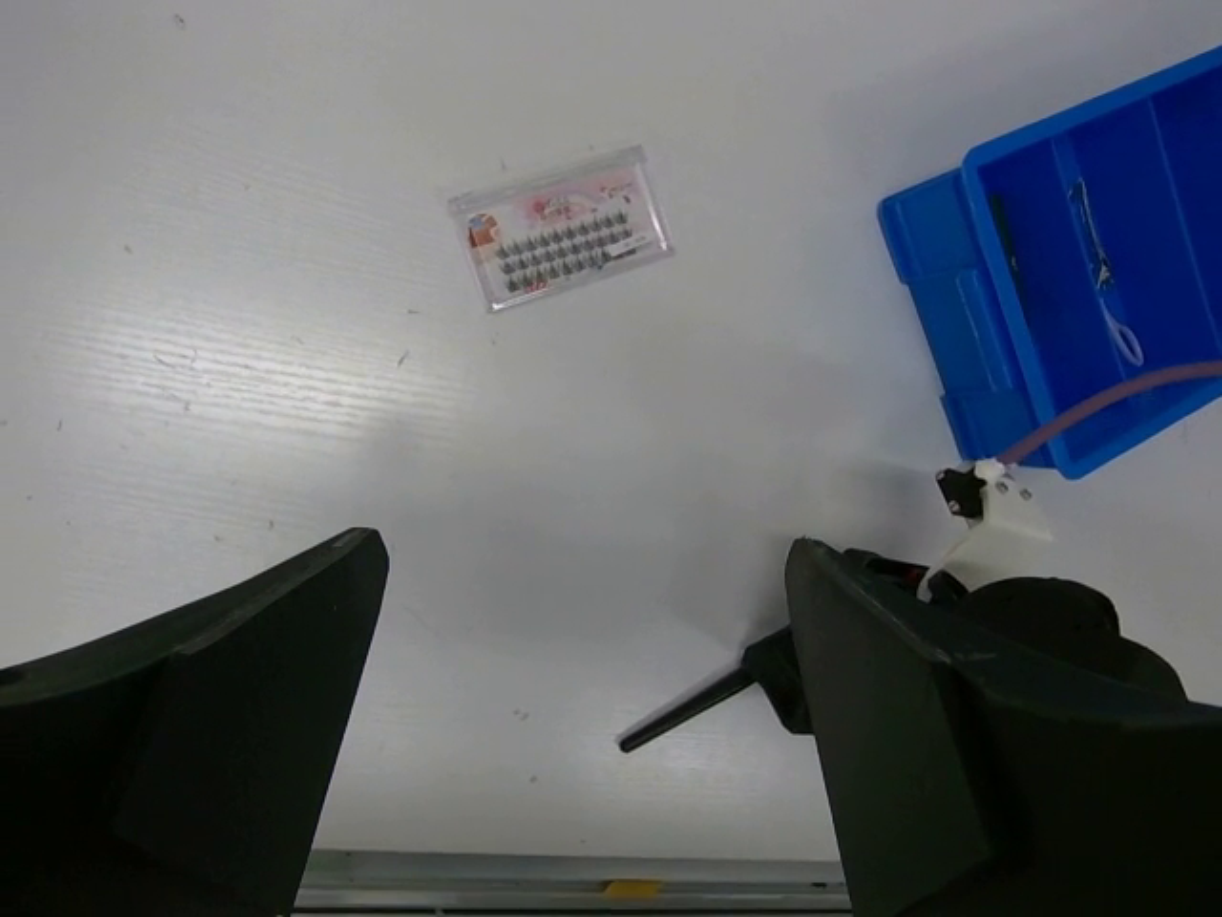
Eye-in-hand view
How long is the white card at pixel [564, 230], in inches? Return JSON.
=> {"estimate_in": 4.5}
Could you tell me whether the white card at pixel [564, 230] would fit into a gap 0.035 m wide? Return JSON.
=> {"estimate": false}
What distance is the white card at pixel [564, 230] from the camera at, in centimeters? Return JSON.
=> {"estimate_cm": 42.6}
